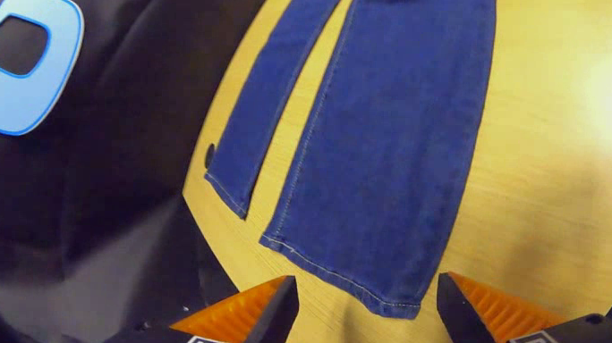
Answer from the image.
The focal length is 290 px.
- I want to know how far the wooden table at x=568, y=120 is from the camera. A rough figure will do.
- Around 11 cm
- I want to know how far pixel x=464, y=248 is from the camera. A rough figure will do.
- Around 15 cm
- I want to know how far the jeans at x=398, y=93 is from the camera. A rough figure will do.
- Around 22 cm
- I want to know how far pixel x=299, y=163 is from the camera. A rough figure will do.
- Around 31 cm
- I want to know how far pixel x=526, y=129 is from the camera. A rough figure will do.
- Around 13 cm
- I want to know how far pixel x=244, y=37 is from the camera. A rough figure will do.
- Around 64 cm
